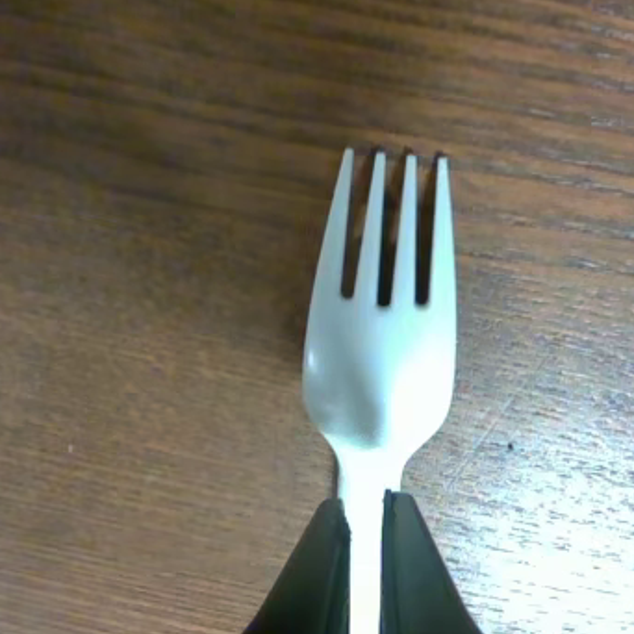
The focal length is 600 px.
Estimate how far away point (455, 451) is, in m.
0.12
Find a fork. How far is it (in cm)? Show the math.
Location: (380, 347)
Endpoints: (304, 393), (448, 404)
Size in the image = √((448 - 304)² + (404 - 393)²) = 144 px
Actual size ≈ 2.5 cm
Depth = focal length × actual size / size in the image = 600 × 2.5 / 144 = 10.4 cm
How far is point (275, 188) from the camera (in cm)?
10.5
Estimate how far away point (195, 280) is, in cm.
11.2
